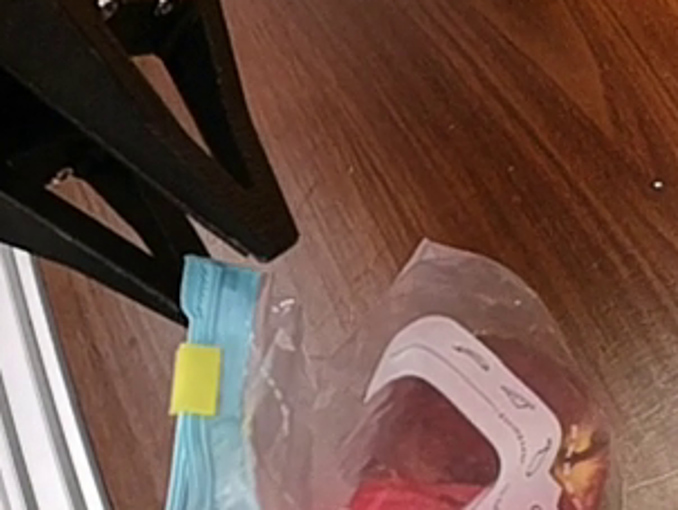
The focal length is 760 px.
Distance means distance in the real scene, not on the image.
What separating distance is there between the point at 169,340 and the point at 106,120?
209 mm

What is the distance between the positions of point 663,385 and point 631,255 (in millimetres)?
50

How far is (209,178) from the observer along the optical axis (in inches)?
5.88

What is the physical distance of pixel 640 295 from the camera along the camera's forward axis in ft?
0.882

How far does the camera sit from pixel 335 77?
1.120 feet

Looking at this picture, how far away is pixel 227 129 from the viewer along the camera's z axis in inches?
6.62

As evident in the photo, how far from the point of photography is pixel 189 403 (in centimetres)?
14.6

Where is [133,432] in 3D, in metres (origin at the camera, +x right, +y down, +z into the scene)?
(-0.093, 0.080, 0.331)

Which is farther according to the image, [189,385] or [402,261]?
[402,261]

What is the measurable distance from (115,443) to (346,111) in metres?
0.184

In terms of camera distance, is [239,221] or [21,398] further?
[21,398]

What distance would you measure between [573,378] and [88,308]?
0.228 meters

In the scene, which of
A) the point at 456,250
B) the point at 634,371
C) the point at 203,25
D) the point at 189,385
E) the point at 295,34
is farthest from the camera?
the point at 295,34

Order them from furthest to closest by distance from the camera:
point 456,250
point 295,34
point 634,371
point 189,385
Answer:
point 295,34 > point 456,250 > point 634,371 > point 189,385

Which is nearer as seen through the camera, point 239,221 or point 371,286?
point 239,221

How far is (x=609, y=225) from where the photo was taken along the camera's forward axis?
280mm

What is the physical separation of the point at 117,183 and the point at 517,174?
0.551ft

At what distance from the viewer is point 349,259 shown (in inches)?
12.39

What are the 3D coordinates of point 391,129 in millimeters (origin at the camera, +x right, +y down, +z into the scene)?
(23, -54, 324)

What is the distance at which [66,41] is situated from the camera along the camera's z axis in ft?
0.438

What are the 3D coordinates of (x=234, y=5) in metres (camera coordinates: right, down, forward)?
(-0.051, -0.129, 0.376)

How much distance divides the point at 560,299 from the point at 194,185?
0.175 meters

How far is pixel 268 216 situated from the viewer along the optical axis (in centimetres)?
15.9
